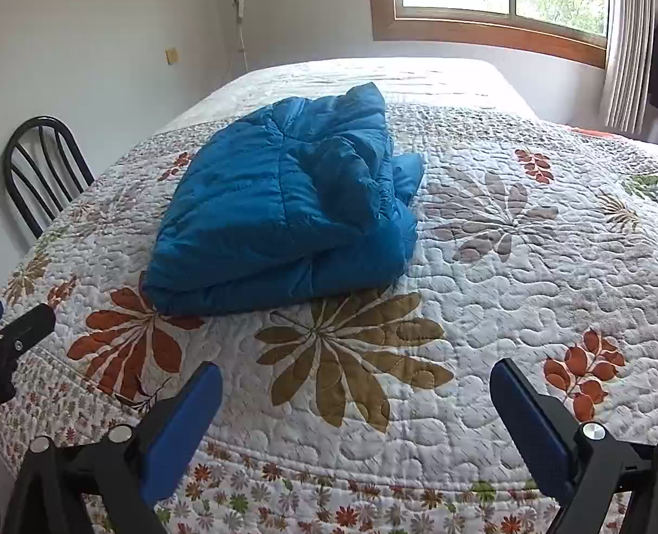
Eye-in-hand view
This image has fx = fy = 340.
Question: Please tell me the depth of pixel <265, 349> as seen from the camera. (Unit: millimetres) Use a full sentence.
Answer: In camera coordinates, pixel <265, 349> has a depth of 253 mm.

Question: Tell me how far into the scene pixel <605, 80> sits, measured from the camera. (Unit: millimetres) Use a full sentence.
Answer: The estimated depth of pixel <605, 80> from the camera is 1266 mm.

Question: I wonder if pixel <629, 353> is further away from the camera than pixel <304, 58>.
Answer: No

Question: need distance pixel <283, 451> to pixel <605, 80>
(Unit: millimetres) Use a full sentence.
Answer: Measured point to point, pixel <283, 451> and pixel <605, 80> are 2374 mm apart.

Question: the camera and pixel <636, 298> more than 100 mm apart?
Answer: Yes

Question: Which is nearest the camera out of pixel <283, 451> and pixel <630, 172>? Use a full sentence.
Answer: Checking pixel <283, 451> against pixel <630, 172>, the one with less depth is pixel <283, 451>.

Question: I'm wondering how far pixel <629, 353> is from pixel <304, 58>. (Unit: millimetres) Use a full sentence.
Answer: As the crow flies, pixel <304, 58> to pixel <629, 353> is 2076 mm.

